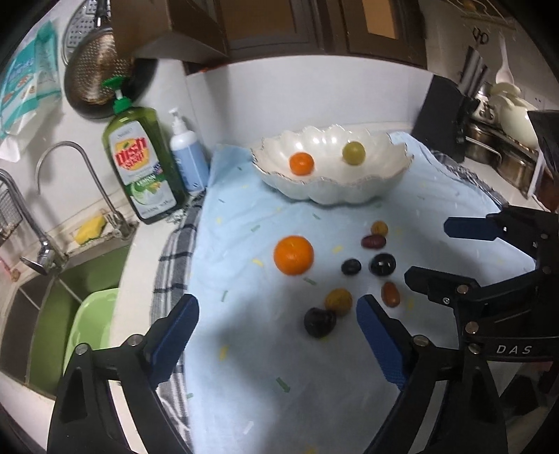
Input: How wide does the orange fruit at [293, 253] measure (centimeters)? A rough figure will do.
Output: about 4 centimeters
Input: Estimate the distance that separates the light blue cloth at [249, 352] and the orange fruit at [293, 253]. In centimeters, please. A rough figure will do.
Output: about 11 centimeters
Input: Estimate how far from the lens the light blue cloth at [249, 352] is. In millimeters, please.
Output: about 175 millimeters
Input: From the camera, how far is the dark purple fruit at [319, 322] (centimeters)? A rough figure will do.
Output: about 17 centimeters
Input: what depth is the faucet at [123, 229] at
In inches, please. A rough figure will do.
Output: about 15 inches
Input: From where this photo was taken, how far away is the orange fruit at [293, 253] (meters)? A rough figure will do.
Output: about 0.22 meters
